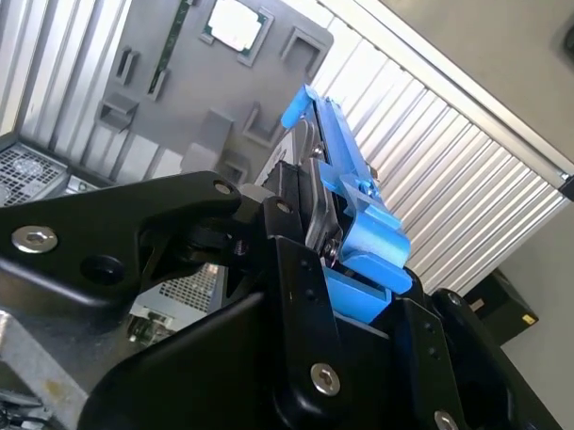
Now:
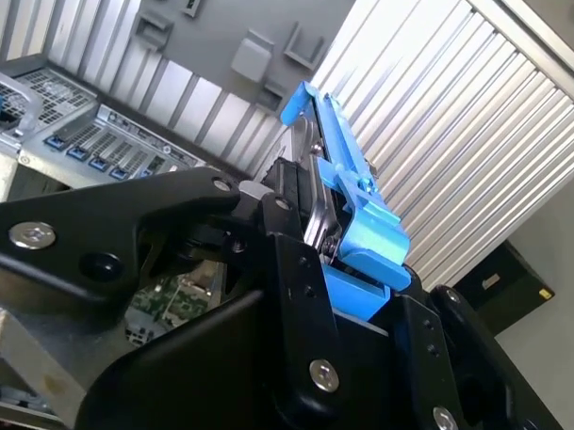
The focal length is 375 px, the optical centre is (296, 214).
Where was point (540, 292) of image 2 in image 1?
[523, 317]
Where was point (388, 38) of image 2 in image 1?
[346, 111]
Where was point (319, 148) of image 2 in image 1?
moved
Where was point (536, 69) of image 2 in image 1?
[491, 138]
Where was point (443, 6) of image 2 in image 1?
[398, 82]
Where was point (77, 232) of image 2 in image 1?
on the gripper
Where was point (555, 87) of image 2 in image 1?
[510, 154]
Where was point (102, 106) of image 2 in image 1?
[72, 177]
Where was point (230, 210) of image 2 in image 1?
on the gripper
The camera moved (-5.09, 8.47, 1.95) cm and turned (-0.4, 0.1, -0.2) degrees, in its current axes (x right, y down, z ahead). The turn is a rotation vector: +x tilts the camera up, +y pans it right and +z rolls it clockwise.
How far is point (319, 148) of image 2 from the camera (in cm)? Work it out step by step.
Same point in image 1: it moved, so can't triangulate
Estimated depth ≈ 17.2 cm
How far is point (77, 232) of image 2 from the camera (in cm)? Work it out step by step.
Same point in image 1: it moves with the camera, so can't triangulate
Estimated depth ≈ 7.1 cm
